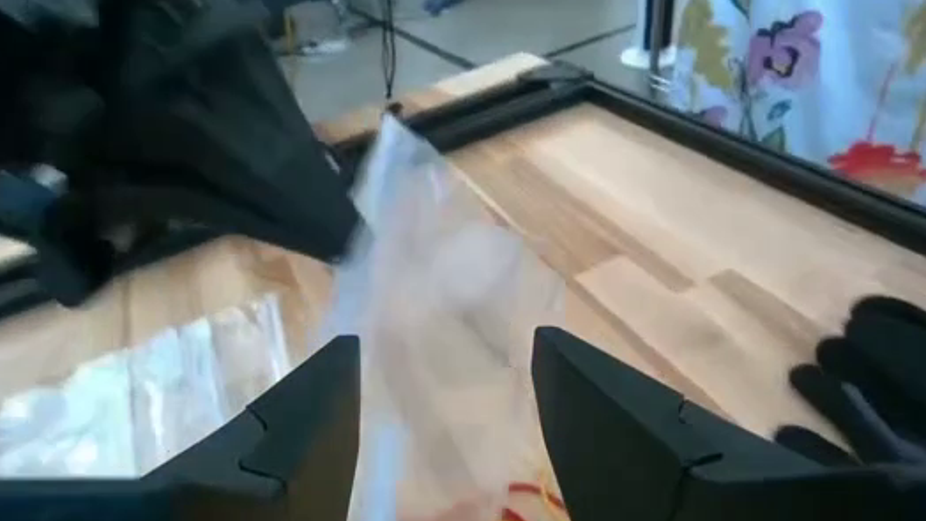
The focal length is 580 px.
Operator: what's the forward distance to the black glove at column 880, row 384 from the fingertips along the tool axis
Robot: Roughly 13.8 cm.
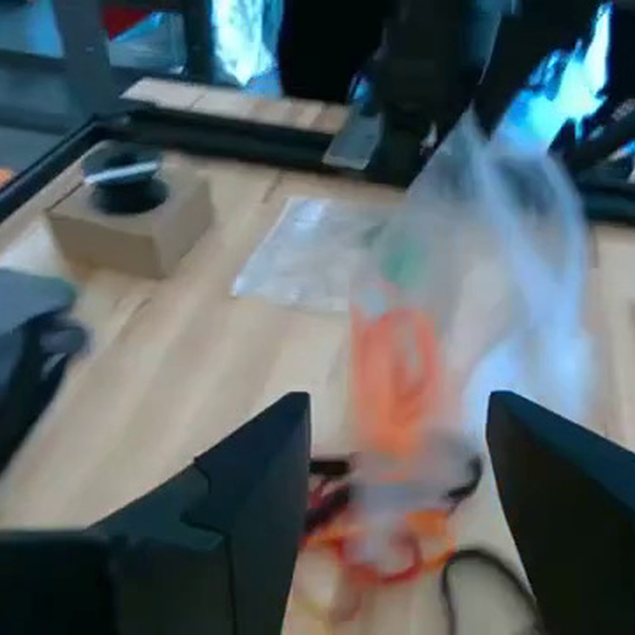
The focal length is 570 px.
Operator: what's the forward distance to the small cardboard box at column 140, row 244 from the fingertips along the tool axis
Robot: Roughly 38.0 cm.
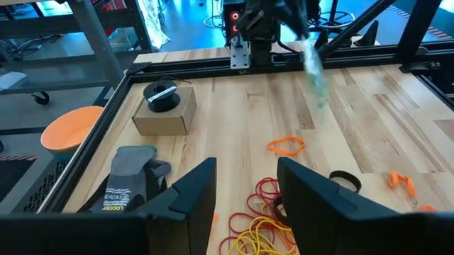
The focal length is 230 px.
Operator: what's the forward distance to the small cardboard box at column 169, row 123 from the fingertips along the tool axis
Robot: Roughly 33.6 cm.
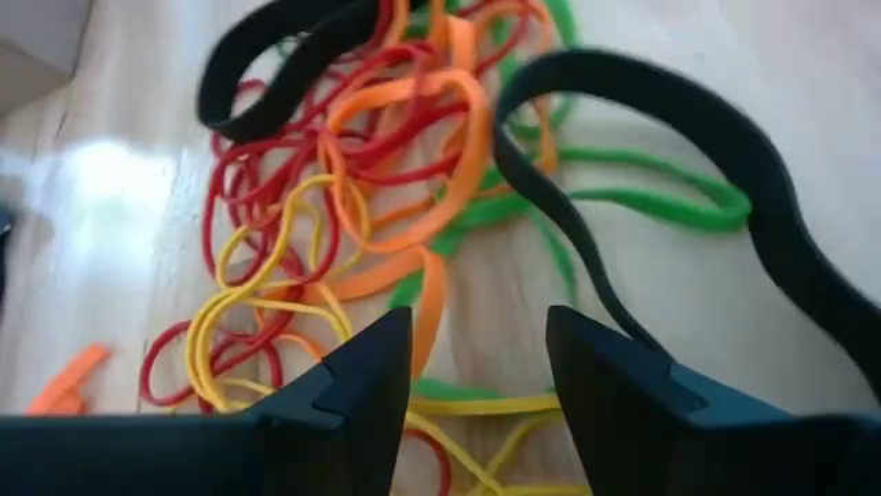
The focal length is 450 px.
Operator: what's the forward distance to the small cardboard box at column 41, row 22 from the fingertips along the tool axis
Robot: Roughly 18.9 cm.
